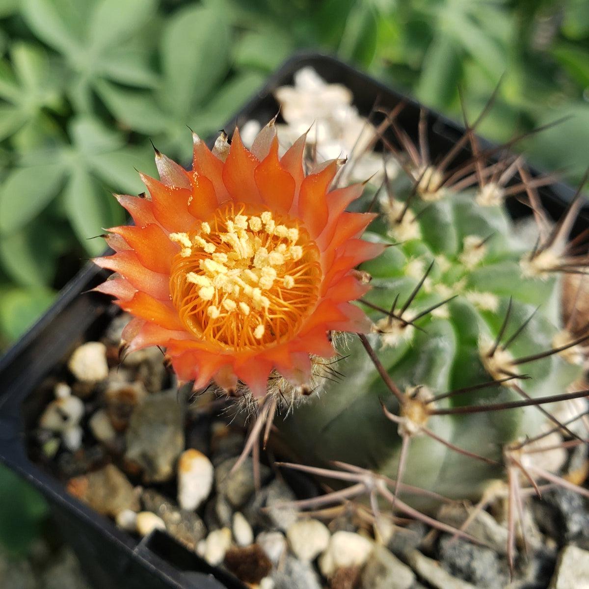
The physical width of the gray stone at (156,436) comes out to eleven millimetres.
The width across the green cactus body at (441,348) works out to forty-six millimetres.
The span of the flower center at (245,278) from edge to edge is twenty-two millimetres.
